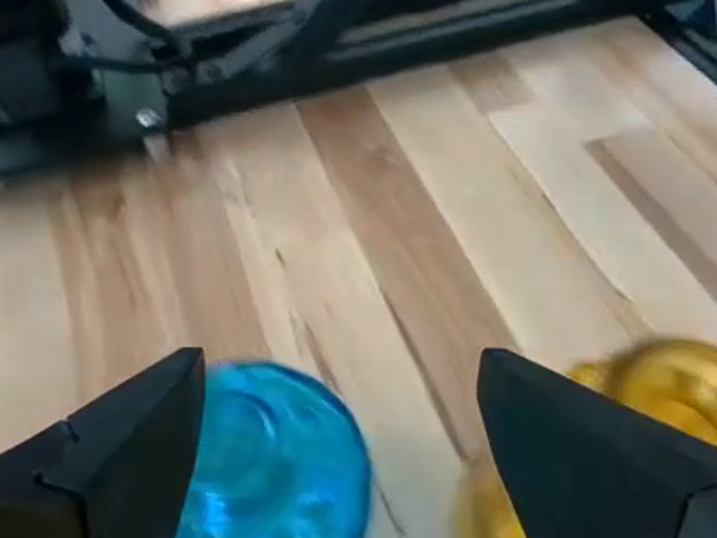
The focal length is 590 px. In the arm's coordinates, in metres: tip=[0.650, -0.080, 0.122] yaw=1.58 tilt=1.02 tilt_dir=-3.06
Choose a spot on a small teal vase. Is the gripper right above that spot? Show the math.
Small teal vase: at (277, 475)
Going straight down, the gripper lands at: (357, 444)
Offset right in the image ≈ -0.017 m
Offset up in the image ≈ -0.009 m
Image right, in the arm's axes = (cos(yaw), sin(yaw)) = (cos(1.58), sin(1.58)) = (-0.009, 1.000)
Image up, in the arm's axes = (-sin(yaw), cos(yaw)) = (-1.000, -0.009)
Move = offset right × image right + offset up × image up = -0.017 × (-0.009, 1.000) + (-0.009) × (-1.000, -0.009) = (0.009, -0.017) m
New position = tip + move = (0.650, -0.080) + (0.009, -0.017) = (0.659, -0.097) m
Distance to move = √(0.009² + (-0.017)²) = 0.019 m
Lined up (within 0.02 m)? 0.019 < 0.02, so yes
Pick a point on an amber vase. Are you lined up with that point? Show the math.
Amber vase: at (685, 402)
Going straight down, the gripper lands at: (357, 444)
Offset right in the image ≈ 0.066 m
Offset up in the image ≈ -0.001 m
Image right, in the arm's axes = (cos(yaw), sin(yaw)) = (cos(1.58), sin(1.58)) = (-0.009, 1.000)
Image up, in the arm's axes = (-sin(yaw), cos(yaw)) = (-1.000, -0.009)
Move = offset right × image right + offset up × image up = 0.066 × (-0.009, 1.000) + (-0.001) × (-1.000, -0.009) = (0.000, 0.066) m
New position = tip + move = (0.650, -0.080) + (0.000, 0.066) = (0.650, -0.014) m
Distance to move = √(0.000² + 0.066²) = 0.066 m
Lined up (within 0.02 m)? 0.066 ≥ 0.02, so no
